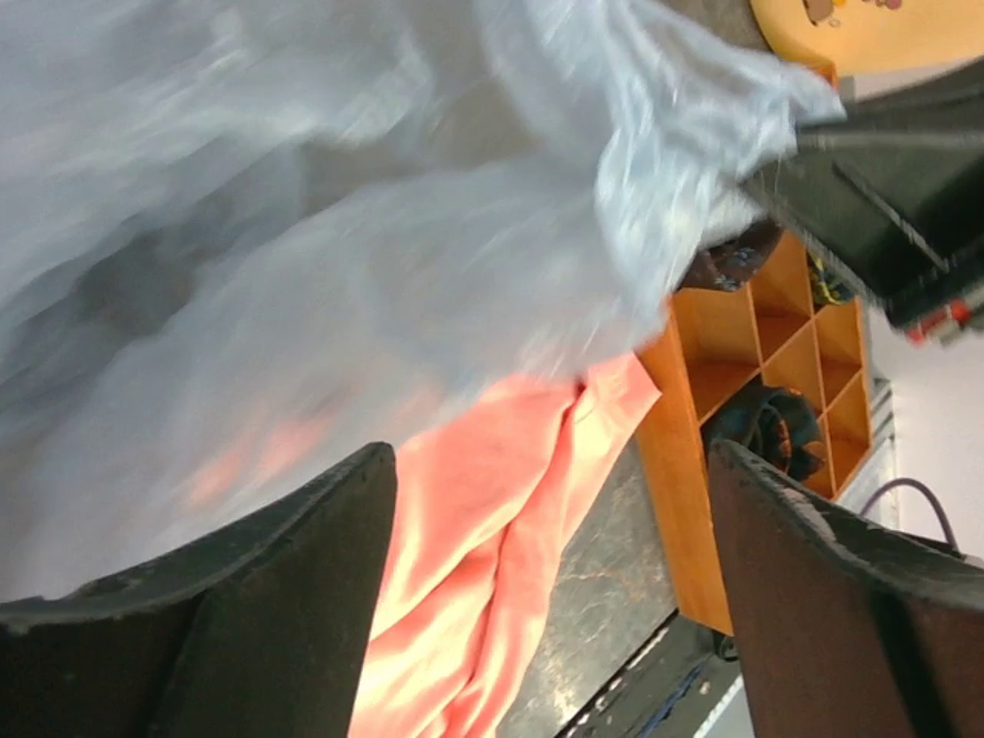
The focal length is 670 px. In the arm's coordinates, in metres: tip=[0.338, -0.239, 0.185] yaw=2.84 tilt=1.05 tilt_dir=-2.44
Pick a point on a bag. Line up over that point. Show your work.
Bag: at (146, 334)
Spot straight below the gripper: (273, 399)
Error right in the picture ≈ -0.045 m
Error up in the picture ≈ 0.027 m
Picture right, in the arm's axes = (cos(yaw), sin(yaw)) = (cos(2.84), sin(2.84)) = (-0.955, 0.297)
Picture up, in the arm's axes = (-sin(yaw), cos(yaw)) = (-0.297, -0.955)
Move = error right × picture right + error up × picture up = -0.045 × (-0.955, 0.297) + 0.027 × (-0.297, -0.955) = (0.035, -0.039) m
Target = tip + move = (0.338, -0.239) + (0.035, -0.039) = (0.373, -0.278) m
Length of the move = √(0.035² + (-0.039)²) = 0.052 m
Already lined up (within 0.02 m)? 0.052 ≥ 0.02, so no
